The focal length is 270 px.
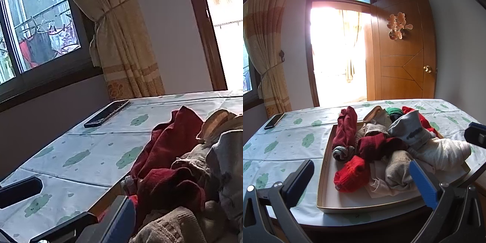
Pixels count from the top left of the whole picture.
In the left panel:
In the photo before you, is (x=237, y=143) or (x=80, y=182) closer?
(x=237, y=143)

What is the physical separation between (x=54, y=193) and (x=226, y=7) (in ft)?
8.471

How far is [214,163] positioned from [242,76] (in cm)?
262.5

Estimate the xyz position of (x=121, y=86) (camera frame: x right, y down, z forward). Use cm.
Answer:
(-0.3, -15.9, 124.0)

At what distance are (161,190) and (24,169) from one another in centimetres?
51.1

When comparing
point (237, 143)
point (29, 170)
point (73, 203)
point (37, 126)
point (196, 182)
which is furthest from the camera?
point (37, 126)

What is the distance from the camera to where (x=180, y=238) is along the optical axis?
0.658 feet

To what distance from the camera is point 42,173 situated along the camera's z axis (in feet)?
1.944

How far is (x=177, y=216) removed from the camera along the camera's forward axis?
0.215 metres

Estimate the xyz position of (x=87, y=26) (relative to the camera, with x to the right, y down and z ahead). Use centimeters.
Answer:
(-19.8, -47.4, 129.9)

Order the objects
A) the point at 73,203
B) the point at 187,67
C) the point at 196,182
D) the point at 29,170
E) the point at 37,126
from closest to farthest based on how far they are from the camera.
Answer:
the point at 196,182
the point at 73,203
the point at 29,170
the point at 187,67
the point at 37,126

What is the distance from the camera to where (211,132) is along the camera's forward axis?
12.55 inches

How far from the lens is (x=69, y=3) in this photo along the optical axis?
4.320ft

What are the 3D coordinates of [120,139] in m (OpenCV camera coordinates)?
(-0.001, 0.039, 0.598)

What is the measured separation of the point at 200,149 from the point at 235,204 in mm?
114

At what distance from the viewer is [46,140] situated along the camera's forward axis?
1.618 meters

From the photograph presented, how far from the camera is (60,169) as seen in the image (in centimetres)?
57.4

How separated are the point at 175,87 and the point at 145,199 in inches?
42.96

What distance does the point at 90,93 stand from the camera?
1.380 metres

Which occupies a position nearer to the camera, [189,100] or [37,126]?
[189,100]

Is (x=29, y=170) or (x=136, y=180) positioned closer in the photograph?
(x=136, y=180)

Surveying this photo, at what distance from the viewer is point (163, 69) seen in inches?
50.64

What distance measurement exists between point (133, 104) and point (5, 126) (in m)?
1.244
